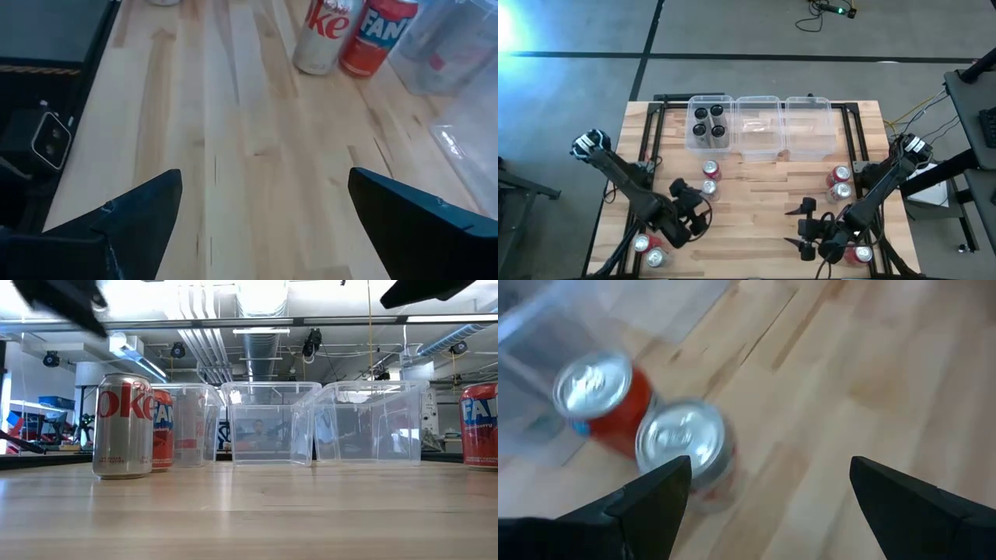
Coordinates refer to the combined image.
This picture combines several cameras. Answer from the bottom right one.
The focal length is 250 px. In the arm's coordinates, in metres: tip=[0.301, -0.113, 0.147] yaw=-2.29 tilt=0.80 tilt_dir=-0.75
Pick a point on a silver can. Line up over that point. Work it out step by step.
Silver can: pixel (685, 439)
Where the gripper would land: (755, 511)
Error right in the picture ~ -0.048 m
Error up in the picture ~ 0.027 m
Picture right, in the arm's axes = (cos(yaw), sin(yaw)) = (cos(-2.29), sin(-2.29)) = (-0.659, -0.752)
Picture up, in the arm's axes = (-sin(yaw), cos(yaw)) = (0.752, -0.659)
Move = error right * picture right + error up * picture up = -0.048 * (-0.659, -0.752) + 0.027 * (0.752, -0.659) = (0.052, 0.018) m
Target = tip + move = (0.301, -0.113) + (0.052, 0.018) = (0.353, -0.095) m
Length of the move = sqrt(0.052**2 + 0.018**2) = 0.055 m
Lined up to begin with (within 0.02 m)? 0.055 >= 0.02, so no
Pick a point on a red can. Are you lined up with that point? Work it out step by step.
Red can: pixel (600, 397)
Where the gripper would land: (755, 511)
Error right in the picture ~ -0.107 m
Error up in the picture ~ 0.057 m
Picture right, in the arm's axes = (cos(yaw), sin(yaw)) = (cos(-2.29), sin(-2.29)) = (-0.659, -0.752)
Picture up, in the arm's axes = (-sin(yaw), cos(yaw)) = (0.752, -0.659)
Move = error right * picture right + error up * picture up = -0.107 * (-0.659, -0.752) + 0.057 * (0.752, -0.659) = (0.113, 0.043) m
Target = tip + move = (0.301, -0.113) + (0.113, 0.043) = (0.414, -0.070) m
Length of the move = sqrt(0.113**2 + 0.043**2) = 0.121 m
Lined up (within 0.02 m)? 0.121 >= 0.02, so no
